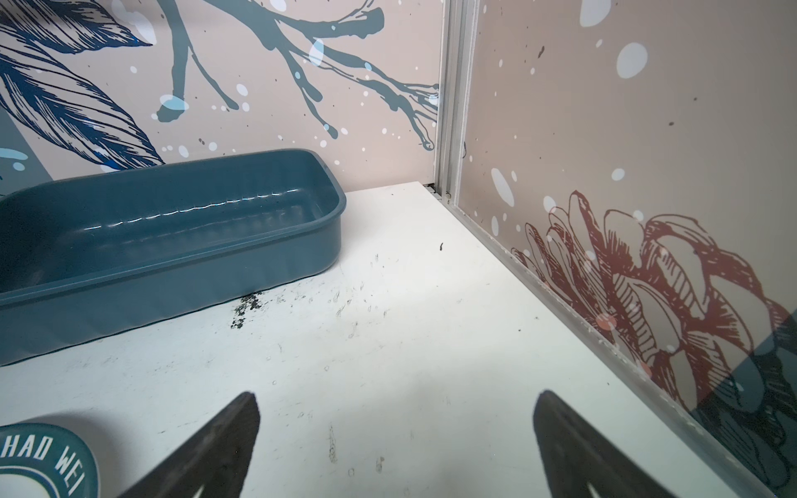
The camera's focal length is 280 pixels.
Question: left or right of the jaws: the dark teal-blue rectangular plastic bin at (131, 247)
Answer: Left, no doubt.

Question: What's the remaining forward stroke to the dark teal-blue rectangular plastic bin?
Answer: Approximately 10.2 inches.

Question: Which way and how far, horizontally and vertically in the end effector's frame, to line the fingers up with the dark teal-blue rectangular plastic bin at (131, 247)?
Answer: Move the gripper 13.2 inches left and 3.0 inches down.

